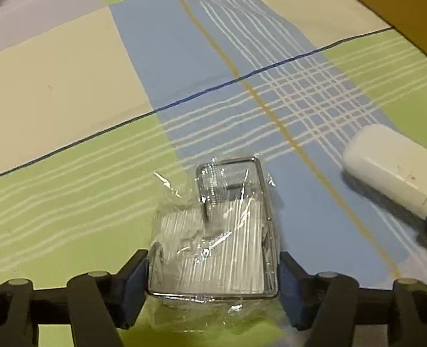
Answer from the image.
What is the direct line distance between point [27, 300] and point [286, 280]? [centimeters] 8.4cm
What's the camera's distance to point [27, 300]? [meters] 0.081m
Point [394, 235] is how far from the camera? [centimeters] 18.8cm
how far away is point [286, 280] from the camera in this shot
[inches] 4.8in
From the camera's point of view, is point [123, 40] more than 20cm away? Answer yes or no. yes
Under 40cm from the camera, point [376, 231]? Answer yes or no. yes
